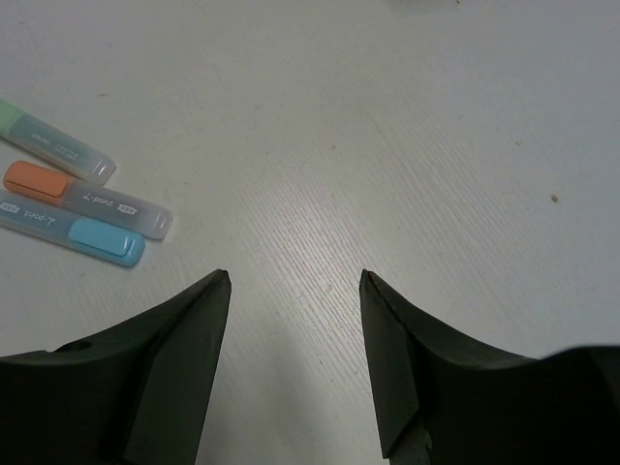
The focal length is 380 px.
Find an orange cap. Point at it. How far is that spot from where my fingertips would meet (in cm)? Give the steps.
Where the fingertips would meet: at (294, 280), depth ≈ 14.9 cm
Orange cap: at (29, 179), depth ≈ 25.9 cm
Ahead = object depth − fingertip depth = 25.9 − 14.9 = 11.0 cm
Right of the fingertips ≈ -18.8 cm
Down from the fingertips ≈ -5.7 cm
Straight-line distance = √(ahead² + right² + down²) = √(11.0² + (-18.8)² + (-5.7)²) = 22.5 cm
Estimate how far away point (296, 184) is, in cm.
29.3
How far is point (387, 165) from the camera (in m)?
0.30
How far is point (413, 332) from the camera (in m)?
0.09
